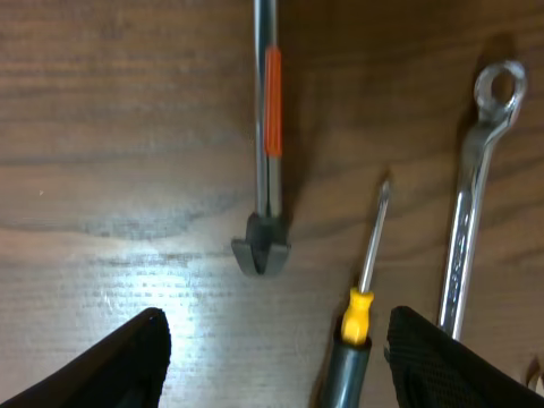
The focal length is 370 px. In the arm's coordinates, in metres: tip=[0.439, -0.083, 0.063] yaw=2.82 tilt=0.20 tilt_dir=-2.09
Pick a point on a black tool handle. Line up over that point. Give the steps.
Black tool handle: at (339, 389)
Going straight down, the gripper lands at: (266, 241)
Offset right in the picture ≈ 0.033 m
Offset up in the picture ≈ -0.068 m
Picture right, in the arm's axes = (cos(yaw), sin(yaw)) = (cos(2.82), sin(2.82)) = (-0.949, 0.316)
Picture up, in the arm's axes = (-sin(yaw), cos(yaw)) = (-0.316, -0.949)
Move = offset right · picture right + offset up · picture up = 0.033 · (-0.949, 0.316) + (-0.068) · (-0.316, -0.949) = (-0.010, 0.075) m
Goal = tip + move = (0.439, -0.083) + (-0.010, 0.075) = (0.429, -0.008) m
Distance to move = √((-0.010)² + 0.075²) = 0.076 m
Already lined up (within 0.02 m)? 0.076 ≥ 0.02, so no
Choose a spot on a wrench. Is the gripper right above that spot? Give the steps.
Wrench: at (498, 113)
Going straight down, the gripper lands at: (266, 241)
Offset right in the picture ≈ 0.094 m
Offset up in the picture ≈ 0.058 m
Picture right, in the arm's axes = (cos(yaw), sin(yaw)) = (cos(2.82), sin(2.82)) = (-0.949, 0.316)
Picture up, in the arm's axes = (-sin(yaw), cos(yaw)) = (-0.316, -0.949)
Move = offset right · picture right + offset up · picture up = 0.094 · (-0.949, 0.316) + 0.058 · (-0.316, -0.949) = (-0.108, -0.025) m
Goal = tip + move = (0.439, -0.083) + (-0.108, -0.025) = (0.331, -0.108) m
Distance to move = √((-0.108)² + (-0.025)²) = 0.111 m
Lined up (within 0.02 m)? 0.111 ≥ 0.02, so no
